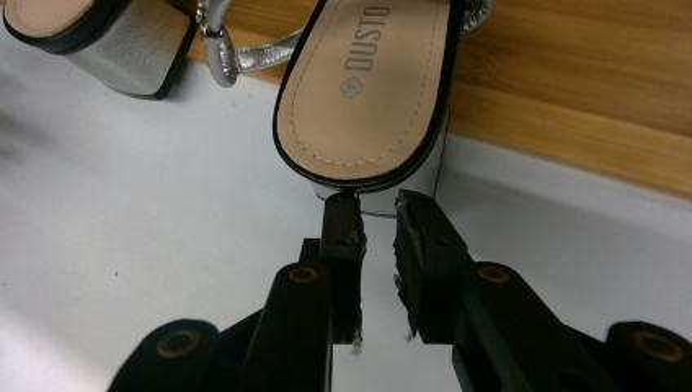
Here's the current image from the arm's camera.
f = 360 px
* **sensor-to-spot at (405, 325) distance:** 151 mm
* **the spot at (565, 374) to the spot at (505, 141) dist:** 113 mm
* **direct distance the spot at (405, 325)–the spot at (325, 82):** 105 mm
